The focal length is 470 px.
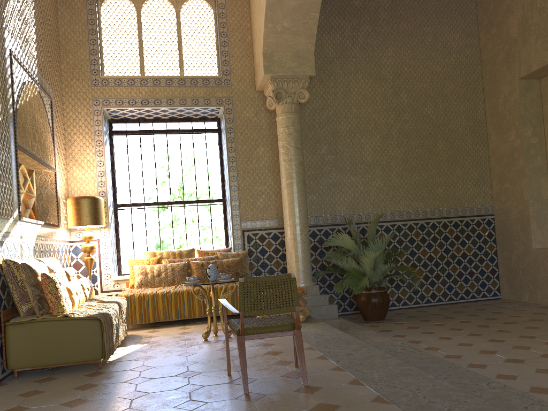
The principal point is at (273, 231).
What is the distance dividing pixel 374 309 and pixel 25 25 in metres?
8.70

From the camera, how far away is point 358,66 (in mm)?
12282

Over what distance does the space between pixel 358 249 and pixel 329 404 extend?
20.2ft

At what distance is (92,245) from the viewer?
9.98 m

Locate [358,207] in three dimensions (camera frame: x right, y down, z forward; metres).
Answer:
(2.16, -0.63, 12.13)

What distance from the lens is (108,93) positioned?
36.2ft

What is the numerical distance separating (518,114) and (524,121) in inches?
8.6

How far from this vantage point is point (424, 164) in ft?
41.1

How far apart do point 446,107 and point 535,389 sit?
9.03 m

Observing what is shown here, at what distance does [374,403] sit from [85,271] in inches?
326

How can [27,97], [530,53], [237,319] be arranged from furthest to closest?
[530,53] → [27,97] → [237,319]

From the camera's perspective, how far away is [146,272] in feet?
33.8

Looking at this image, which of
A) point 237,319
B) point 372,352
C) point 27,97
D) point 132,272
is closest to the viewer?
point 237,319

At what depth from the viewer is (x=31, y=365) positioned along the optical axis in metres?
6.23

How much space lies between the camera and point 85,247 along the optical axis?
991 centimetres

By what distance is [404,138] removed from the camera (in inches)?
491

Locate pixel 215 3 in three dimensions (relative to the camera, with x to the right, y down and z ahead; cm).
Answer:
(-147, -571, 1185)

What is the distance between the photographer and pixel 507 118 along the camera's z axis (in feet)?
39.8

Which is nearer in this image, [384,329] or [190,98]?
[384,329]

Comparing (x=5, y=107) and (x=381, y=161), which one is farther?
(x=381, y=161)

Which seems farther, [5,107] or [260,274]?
[260,274]

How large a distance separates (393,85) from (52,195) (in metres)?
8.70

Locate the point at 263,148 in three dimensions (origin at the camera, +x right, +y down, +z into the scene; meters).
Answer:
(-0.26, -2.06, 11.70)
